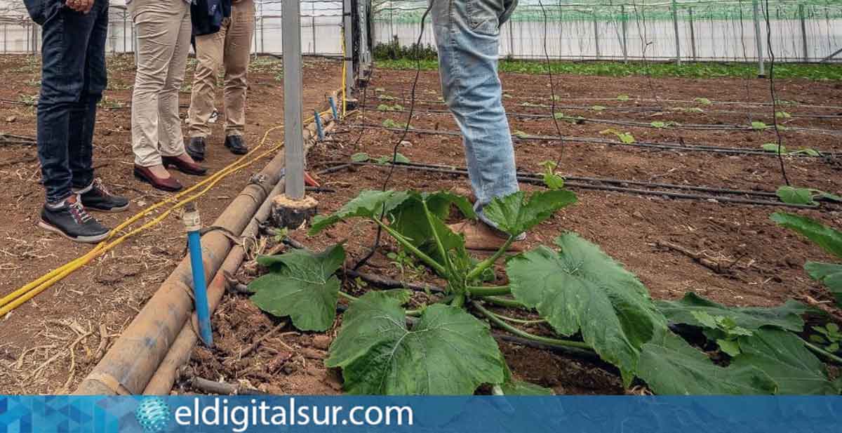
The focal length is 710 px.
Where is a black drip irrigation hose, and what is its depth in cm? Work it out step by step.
Position in the image: (619, 188)
Endpoints: (337, 161), (815, 208)
Span in pixels = √((815 − 337)² + (208 − 161)²) = 480 px
Physical span ≈ 235.4 cm
Distance from the camera = focal length × physical span ÷ span in pixels = 710 × 235.4 ÷ 480 = 348.2 cm
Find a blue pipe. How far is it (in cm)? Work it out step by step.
Position in the image: (198, 274)
Endpoints: (190, 203), (209, 346)
Span in pixels = √((209 − 190)² + (346 − 203)²) = 144 px
Physical span ≈ 36.5 cm
Distance from the camera = focal length × physical span ÷ span in pixels = 710 × 36.5 ÷ 144 = 180.0 cm
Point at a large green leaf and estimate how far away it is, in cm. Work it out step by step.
Position in the image: (413, 349)
Endpoints: (332, 344), (501, 358)
Span in pixels = √((501 − 332)² + (358 − 344)²) = 170 px
Physical span ≈ 39.8 cm
Distance from the camera = focal length × physical span ÷ span in pixels = 710 × 39.8 ÷ 170 = 166.2 cm
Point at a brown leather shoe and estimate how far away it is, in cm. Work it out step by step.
Position in the image: (483, 236)
Endpoints: (447, 226), (522, 249)
Span in pixels = √((522 − 447)² + (249 − 226)²) = 78 px
Physical span ≈ 26.7 cm
Distance from the camera = focal length × physical span ÷ span in pixels = 710 × 26.7 ÷ 78 = 243.0 cm
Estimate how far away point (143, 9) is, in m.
3.030
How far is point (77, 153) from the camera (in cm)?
274.2
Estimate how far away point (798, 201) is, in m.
3.140
